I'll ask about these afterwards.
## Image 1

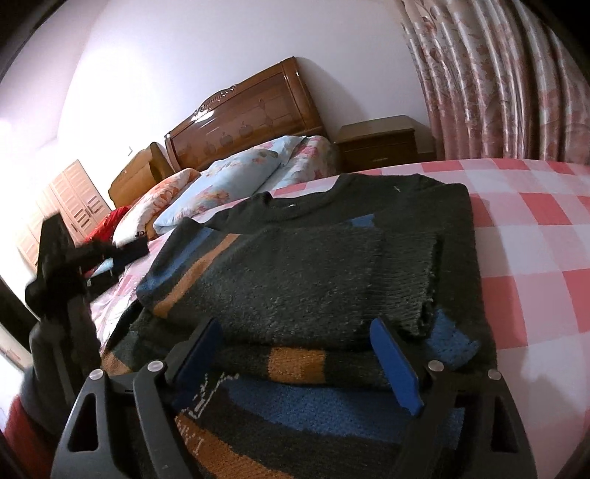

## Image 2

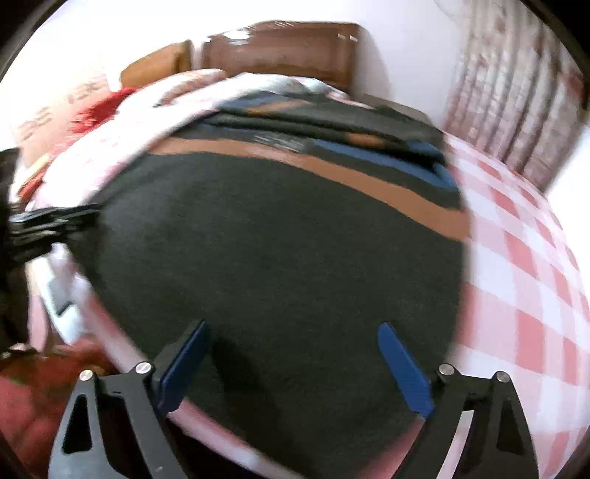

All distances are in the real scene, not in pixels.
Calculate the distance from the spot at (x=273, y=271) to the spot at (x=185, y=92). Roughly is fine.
The distance is about 56 inches.
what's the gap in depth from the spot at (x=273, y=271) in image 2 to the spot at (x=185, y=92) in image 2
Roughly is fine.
by 32 inches
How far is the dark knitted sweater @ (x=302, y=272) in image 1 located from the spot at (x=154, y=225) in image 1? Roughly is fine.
Roughly 44 inches in a straight line.
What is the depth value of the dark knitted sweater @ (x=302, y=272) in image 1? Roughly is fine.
Roughly 7 inches from the viewpoint.
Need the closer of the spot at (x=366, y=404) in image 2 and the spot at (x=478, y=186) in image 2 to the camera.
It looks like the spot at (x=366, y=404) in image 2 is nearer.
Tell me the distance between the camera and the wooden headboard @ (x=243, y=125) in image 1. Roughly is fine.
I'd say 59 inches.
